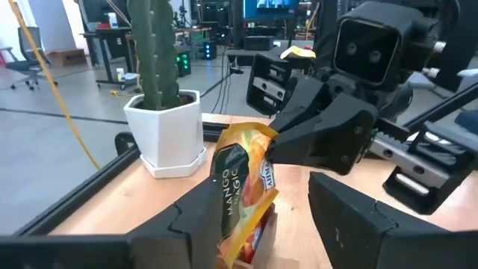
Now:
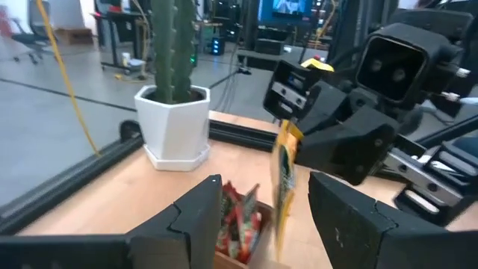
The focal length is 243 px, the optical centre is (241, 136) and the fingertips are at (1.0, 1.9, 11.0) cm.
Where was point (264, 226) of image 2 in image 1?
[266, 222]
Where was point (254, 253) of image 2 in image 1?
[256, 251]
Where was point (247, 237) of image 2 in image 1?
[249, 237]
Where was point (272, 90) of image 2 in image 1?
[254, 86]
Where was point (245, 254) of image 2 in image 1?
[248, 253]
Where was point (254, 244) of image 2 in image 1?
[256, 242]
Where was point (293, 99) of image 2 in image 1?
[274, 92]
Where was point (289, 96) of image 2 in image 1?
[270, 89]
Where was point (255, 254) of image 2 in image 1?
[257, 252]
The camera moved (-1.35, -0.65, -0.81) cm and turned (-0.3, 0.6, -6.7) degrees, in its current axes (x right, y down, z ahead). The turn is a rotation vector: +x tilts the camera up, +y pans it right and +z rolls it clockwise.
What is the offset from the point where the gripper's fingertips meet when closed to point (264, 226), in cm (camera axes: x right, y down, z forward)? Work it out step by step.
In image 1: (266, 222)
Lens distortion: small
Without the rotation = (266, 222) rotated by (0.3, -0.6, 6.7) degrees = (253, 223)
Parallax in x = 253 − 264 = -11 px
Pixels from centre = 253 − 241 = 12 px
Depth = (focal length × move right − pixels from centre × move ahead) / parallax = (243 × (-1.35) − 12 × (-0.81)) / (-11) = (-328.05 − (-9.72)) / (-11) = -318.33 / (-11) = 28.9 cm
Right of the camera = (x − centre x) × depth / focal length = (264 − 241) × 28.9 / 243 = 2.7 cm
Down from the camera = (y − centre y) × depth / focal length = (226 − 136) × 28.9 / 243 = 10.7 cm
From the fingertips = (right, down, depth) − fingertips = (2.7, 10.7, 28.9) − (1.0, 1.9, 11.0) = (1.7, 8.8, 17.9) cm
Between the fingers? no
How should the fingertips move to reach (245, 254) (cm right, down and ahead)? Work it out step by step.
In image 1: (248, 253)
Lens distortion: small
Without the rotation = (248, 253) rotated by (0.3, -0.6, 6.7) degrees = (232, 251)
Parallax in x = 232 − 245 = -13 px
Pixels from centre = 232 − 241 = -9 px
Depth = (focal length × move right − pixels from centre × move ahead) / parallax = (243 × (-1.35) − (-9) × (-0.81)) / (-13) = (-328.05 − 7.29) / (-13) = -335.34 / (-13) = 25.8 cm
Right of the camera = (x − centre x) × depth / focal length = (245 − 241) × 25.8 / 243 = 0.4 cm
Down from the camera = (y − centre y) × depth / focal length = (254 − 136) × 25.8 / 243 = 12.5 cm
From the fingertips = (right, down, depth) − fingertips = (0.4, 12.5, 25.8) − (1.0, 1.9, 11.0) = (-0.6, 10.6, 14.8) cm
Between the fingers? no
